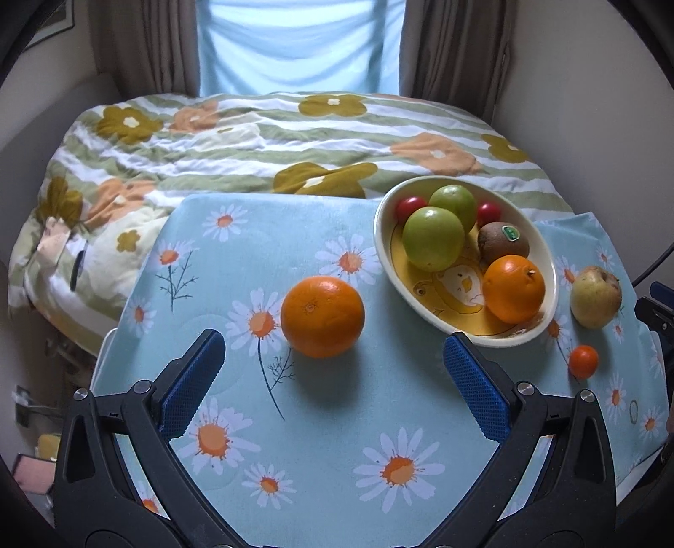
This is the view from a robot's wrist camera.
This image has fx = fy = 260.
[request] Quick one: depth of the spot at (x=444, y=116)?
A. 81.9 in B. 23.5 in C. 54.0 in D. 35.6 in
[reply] D
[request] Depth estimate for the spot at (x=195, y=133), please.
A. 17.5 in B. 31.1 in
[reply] B
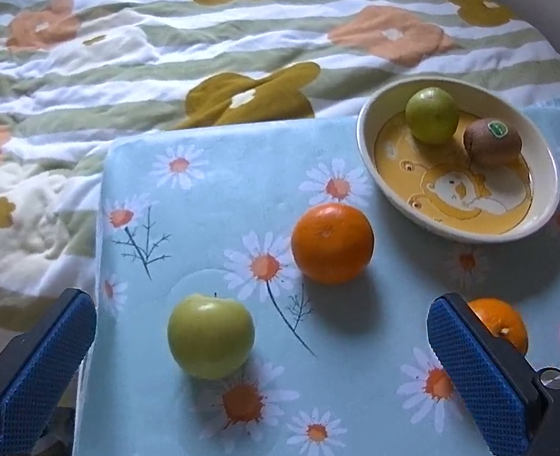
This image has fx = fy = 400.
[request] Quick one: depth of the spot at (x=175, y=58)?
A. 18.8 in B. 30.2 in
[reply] B
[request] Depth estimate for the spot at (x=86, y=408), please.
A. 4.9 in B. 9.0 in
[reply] B
